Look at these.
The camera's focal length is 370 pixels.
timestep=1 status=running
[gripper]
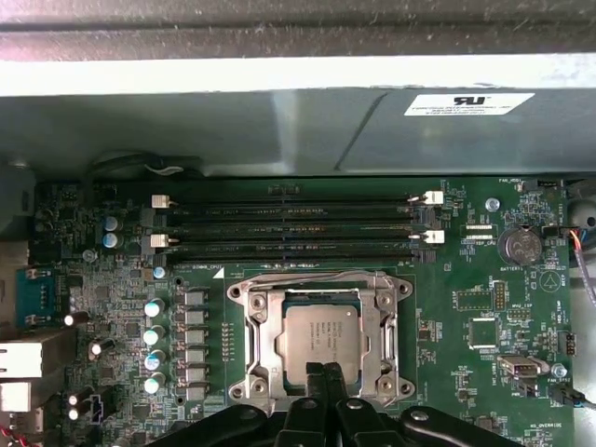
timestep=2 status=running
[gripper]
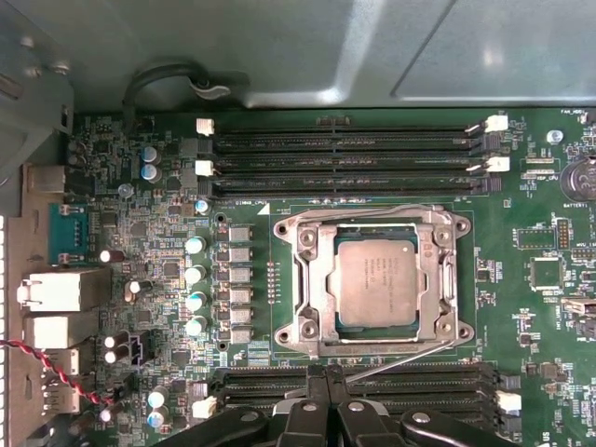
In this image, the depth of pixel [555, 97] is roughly 18.8 cm.
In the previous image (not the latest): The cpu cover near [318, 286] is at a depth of 20.4 cm.
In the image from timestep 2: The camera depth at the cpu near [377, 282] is 18.4 cm.
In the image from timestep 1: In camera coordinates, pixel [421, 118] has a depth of 11.4 cm.
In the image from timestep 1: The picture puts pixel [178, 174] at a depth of 20.0 cm.
